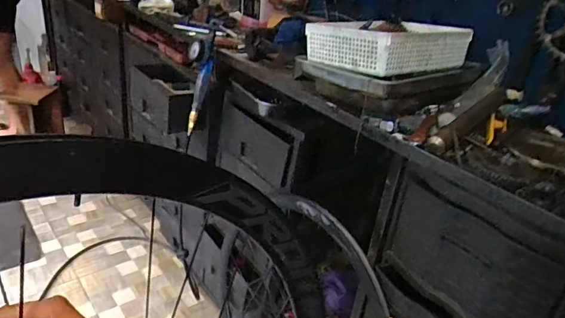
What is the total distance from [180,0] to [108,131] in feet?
2.768

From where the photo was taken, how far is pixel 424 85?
96.9 cm

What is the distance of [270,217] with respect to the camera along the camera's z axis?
40.9cm

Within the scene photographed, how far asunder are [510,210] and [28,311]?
65.7cm

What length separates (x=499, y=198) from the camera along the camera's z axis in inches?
26.97

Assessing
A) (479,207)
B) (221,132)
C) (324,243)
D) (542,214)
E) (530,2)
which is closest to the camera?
(542,214)

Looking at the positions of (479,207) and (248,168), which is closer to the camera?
(479,207)

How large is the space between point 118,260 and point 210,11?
100.0cm

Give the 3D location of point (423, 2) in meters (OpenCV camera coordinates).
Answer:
(0.375, -0.415, 1.165)

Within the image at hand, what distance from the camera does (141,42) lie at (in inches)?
66.40

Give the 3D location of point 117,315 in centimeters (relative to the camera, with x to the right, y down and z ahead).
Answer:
(-54.2, 51.5, 144.4)

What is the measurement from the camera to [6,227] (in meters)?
1.694

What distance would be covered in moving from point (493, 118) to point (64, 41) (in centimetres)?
228.7

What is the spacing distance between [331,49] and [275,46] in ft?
0.965

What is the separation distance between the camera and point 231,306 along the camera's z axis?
133.6 centimetres

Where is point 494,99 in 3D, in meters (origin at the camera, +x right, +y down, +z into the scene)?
(0.498, -0.140, 1.031)

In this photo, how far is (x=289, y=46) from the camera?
1.194 metres

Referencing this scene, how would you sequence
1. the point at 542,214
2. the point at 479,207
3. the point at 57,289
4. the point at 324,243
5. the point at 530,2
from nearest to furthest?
1. the point at 542,214
2. the point at 479,207
3. the point at 530,2
4. the point at 324,243
5. the point at 57,289

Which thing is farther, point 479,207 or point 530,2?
point 530,2

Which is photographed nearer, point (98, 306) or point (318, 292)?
point (318, 292)

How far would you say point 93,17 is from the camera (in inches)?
80.28

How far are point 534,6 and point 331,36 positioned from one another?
41.8cm

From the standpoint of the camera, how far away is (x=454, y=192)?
75.3 cm
